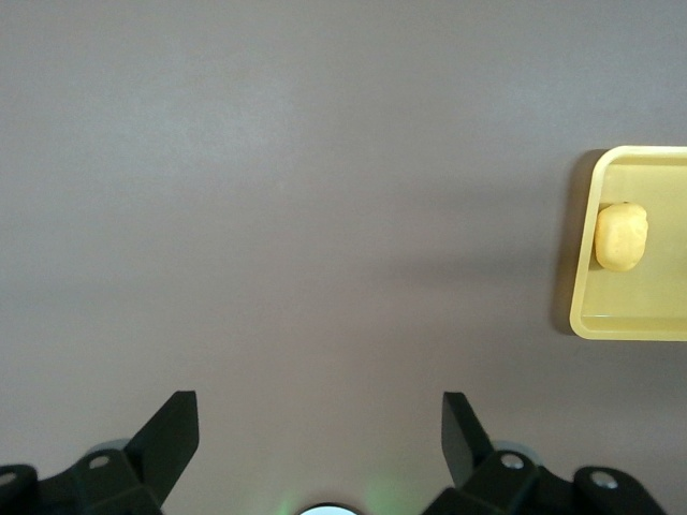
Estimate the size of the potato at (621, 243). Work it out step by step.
Real span ≈ 8.5 cm
Opposite edges: (621, 204), (621, 270)
Apparent span = 270 - 204 = 66 px
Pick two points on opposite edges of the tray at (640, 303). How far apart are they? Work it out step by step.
Real span ≈ 26.4 cm
Opposite edges: (628, 146), (628, 339)
Apparent span = 339 - 146 = 193 px
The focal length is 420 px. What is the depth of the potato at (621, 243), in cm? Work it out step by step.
Depth = focal length × real span / apparent span = 420 × 8.5 / 66 = 54.1 cm
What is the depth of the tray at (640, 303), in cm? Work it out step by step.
Depth = focal length × real span / apparent span = 420 × 26.4 / 193 = 57.5 cm
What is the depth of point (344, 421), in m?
0.636
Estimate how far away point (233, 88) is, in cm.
52.7
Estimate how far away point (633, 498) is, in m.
0.090
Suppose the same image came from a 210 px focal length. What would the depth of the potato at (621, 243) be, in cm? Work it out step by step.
Depth = focal length × real span / apparent span = 210 × 8.5 / 66 = 27.0 cm
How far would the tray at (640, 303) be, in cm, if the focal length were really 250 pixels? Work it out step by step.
Depth = focal length × real span / apparent span = 250 × 26.4 / 193 = 34.2 cm
